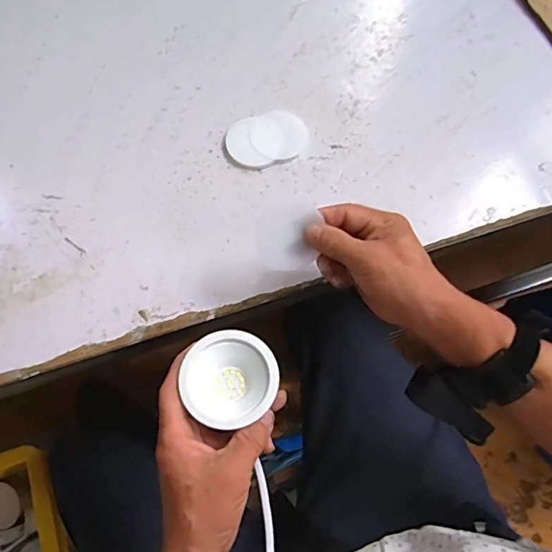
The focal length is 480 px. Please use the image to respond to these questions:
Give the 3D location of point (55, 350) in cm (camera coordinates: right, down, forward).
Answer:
(-19.2, 6.5, 41.3)

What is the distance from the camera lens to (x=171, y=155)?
1.616ft

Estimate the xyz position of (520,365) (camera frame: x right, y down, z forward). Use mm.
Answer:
(179, 65, 353)

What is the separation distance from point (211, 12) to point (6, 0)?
0.245 m

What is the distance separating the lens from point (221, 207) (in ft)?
1.548

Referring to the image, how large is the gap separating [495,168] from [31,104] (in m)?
0.503

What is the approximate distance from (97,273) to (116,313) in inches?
1.77

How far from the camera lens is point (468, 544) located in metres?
0.302

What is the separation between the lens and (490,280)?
136.4 centimetres

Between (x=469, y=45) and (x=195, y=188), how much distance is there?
367mm

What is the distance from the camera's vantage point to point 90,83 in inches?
20.60

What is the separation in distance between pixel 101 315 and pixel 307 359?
0.264 metres

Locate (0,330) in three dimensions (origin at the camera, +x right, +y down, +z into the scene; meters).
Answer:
(-0.244, 0.048, 0.418)

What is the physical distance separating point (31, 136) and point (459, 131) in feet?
1.493

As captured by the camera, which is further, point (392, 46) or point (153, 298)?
point (392, 46)

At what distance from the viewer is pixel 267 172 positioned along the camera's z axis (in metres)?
0.484

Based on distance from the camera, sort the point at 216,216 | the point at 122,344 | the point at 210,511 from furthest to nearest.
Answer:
the point at 216,216, the point at 122,344, the point at 210,511

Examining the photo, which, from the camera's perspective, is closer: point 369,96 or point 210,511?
point 210,511

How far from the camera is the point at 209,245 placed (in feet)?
1.500

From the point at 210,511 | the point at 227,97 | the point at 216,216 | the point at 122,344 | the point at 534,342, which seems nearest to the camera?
the point at 210,511

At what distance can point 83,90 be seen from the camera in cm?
51.9

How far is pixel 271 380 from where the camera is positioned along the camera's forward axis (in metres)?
0.357

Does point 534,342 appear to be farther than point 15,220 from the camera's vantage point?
No
